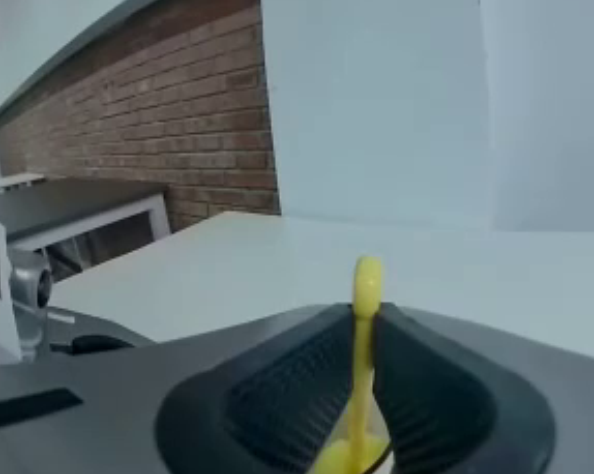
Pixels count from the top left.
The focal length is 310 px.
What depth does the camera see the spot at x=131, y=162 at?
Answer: 1252 millimeters.
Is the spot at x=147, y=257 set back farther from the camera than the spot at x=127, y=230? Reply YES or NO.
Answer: NO.
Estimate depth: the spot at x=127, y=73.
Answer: 1090 millimeters.
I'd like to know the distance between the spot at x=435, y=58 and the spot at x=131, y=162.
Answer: 1256 millimeters.
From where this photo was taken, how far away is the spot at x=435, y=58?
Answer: 361 millimeters.
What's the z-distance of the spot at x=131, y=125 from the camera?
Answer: 1171 millimeters.
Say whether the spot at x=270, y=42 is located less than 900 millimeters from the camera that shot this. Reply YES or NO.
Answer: YES.
